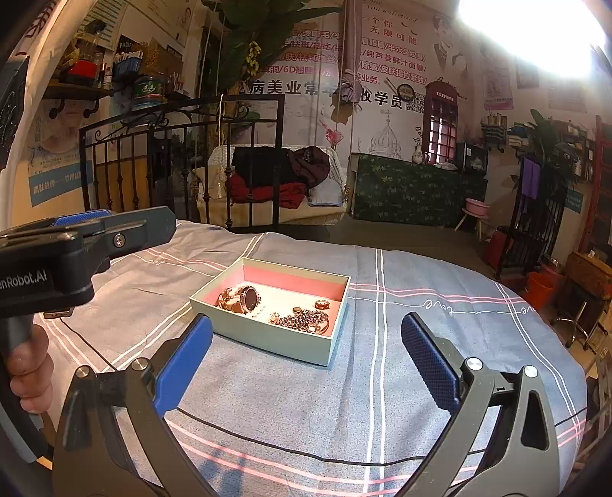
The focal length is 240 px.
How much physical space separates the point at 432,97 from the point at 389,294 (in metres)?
3.26

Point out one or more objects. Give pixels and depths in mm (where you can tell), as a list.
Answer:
- thin black cable [305, 453]
- watch [240, 299]: 335 mm

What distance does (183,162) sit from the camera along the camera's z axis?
214.2cm

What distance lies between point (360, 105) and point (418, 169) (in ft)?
3.48

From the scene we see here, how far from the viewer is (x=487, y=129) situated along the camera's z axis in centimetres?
219.3

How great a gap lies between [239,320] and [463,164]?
3308mm

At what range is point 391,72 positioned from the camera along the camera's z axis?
2273mm

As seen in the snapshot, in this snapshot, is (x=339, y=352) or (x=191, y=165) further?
(x=191, y=165)

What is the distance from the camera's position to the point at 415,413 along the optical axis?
18.6 centimetres

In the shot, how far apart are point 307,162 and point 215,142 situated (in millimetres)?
1058

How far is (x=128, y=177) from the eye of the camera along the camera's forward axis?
0.99 m

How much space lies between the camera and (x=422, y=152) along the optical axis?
2.67 meters

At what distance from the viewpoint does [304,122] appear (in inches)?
99.64

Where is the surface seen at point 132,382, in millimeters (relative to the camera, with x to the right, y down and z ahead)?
(-55, 43, 50)

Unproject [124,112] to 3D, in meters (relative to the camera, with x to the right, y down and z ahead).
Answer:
(-1.406, -1.040, 1.190)

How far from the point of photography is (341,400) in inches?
8.35

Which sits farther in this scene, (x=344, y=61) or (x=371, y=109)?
(x=371, y=109)

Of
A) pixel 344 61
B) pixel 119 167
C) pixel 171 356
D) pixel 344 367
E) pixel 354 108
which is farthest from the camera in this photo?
pixel 354 108
